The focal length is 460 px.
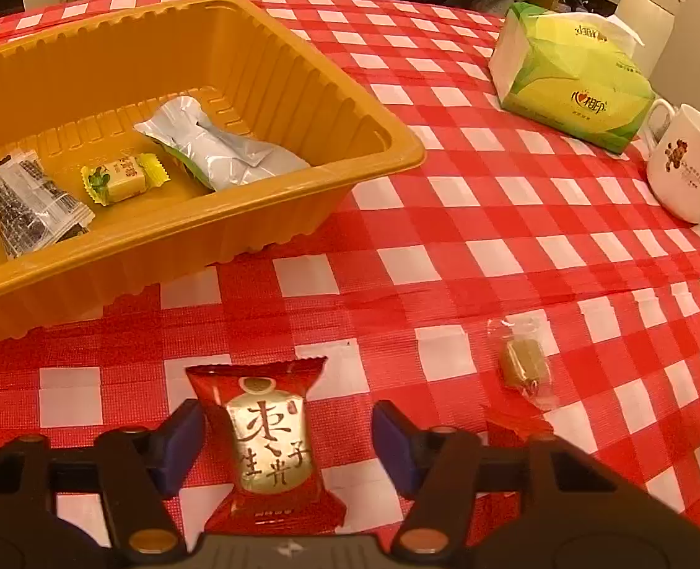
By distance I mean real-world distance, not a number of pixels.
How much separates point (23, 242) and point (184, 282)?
3.22 inches

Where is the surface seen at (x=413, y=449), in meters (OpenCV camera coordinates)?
(0.016, 0.038, 0.103)

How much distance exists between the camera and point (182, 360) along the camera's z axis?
0.178m

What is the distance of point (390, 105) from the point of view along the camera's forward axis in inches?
13.06

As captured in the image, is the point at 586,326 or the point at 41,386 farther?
the point at 586,326

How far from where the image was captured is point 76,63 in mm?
235

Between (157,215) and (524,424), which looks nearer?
(157,215)

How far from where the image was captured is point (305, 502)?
0.135 metres

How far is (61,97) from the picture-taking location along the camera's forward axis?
0.241 m

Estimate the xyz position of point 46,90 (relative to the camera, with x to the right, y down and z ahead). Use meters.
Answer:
(-0.191, -0.129, 0.232)

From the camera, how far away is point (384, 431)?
0.123m

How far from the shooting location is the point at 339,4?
456 millimetres

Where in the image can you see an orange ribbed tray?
(363, 152)

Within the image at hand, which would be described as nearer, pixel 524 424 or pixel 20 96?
pixel 524 424

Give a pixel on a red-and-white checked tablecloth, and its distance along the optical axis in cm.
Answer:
(486,227), 26.8 cm

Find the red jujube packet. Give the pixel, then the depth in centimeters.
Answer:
[271,445], 13.1 centimeters

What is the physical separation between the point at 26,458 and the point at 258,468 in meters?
0.073

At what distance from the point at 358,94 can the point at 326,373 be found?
0.131 m

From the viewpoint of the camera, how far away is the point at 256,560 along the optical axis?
0.179 ft

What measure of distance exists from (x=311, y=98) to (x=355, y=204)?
63mm
